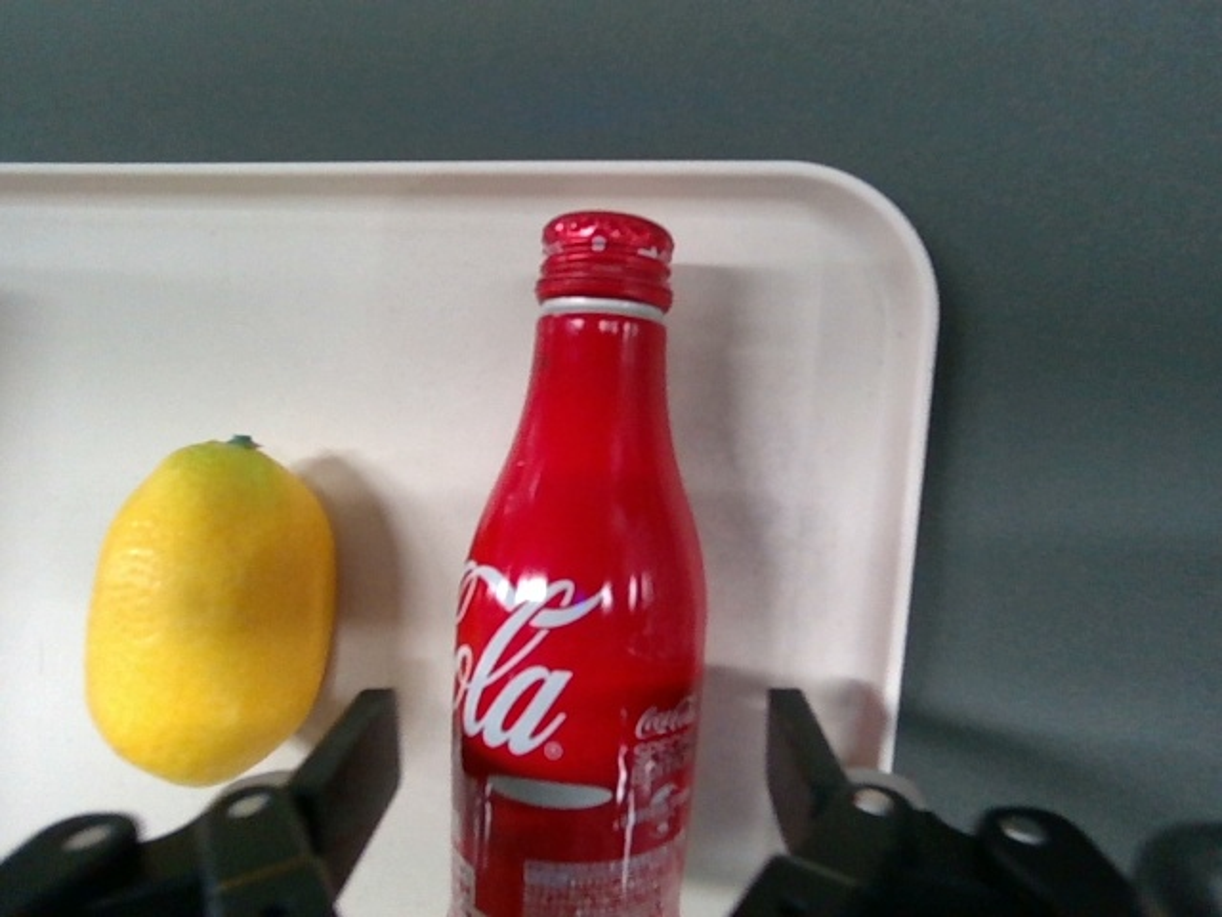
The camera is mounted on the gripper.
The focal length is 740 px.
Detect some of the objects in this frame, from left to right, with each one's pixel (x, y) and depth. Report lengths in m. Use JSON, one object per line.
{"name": "yellow lemon", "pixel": [210, 618], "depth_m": 0.162}
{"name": "white tray", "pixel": [369, 325], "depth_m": 0.212}
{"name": "red Coca-Cola bottle", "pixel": [579, 656], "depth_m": 0.139}

